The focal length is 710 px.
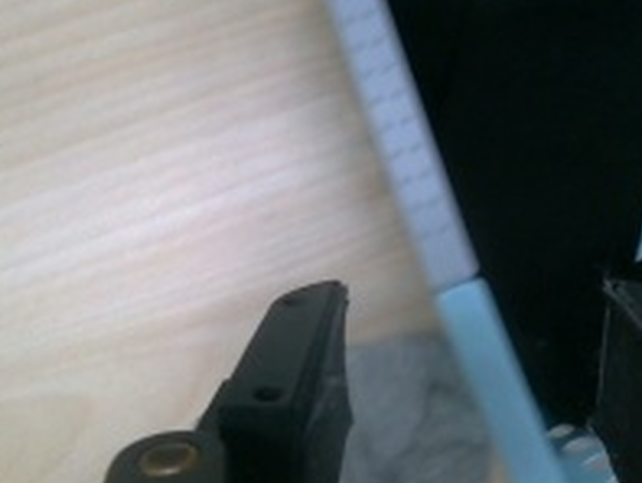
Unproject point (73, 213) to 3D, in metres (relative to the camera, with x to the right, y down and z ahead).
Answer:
(-0.077, -0.008, 0.234)

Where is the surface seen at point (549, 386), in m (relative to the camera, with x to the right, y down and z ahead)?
(0.071, 0.045, 0.212)

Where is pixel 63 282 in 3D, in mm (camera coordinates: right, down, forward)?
(-80, 13, 233)

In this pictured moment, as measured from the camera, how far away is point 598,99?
0.22 metres

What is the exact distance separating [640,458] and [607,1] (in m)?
0.18

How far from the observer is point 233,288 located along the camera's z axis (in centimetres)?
23.2

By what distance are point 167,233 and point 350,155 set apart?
0.208 feet

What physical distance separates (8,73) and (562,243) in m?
0.18

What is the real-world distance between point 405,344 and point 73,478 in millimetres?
114

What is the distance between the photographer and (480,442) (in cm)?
22.6

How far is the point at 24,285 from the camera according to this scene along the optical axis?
233 mm

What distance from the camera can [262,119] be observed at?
0.771 ft

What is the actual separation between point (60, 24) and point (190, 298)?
3.70 inches

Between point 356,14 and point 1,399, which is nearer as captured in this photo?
point 356,14

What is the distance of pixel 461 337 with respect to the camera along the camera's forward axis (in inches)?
5.88

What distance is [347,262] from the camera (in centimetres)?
23.2

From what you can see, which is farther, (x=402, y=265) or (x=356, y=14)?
(x=402, y=265)

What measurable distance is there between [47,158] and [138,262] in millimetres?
43

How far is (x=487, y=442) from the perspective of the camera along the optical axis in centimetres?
22.6

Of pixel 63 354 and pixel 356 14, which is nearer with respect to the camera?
pixel 356 14

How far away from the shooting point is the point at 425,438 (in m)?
0.22
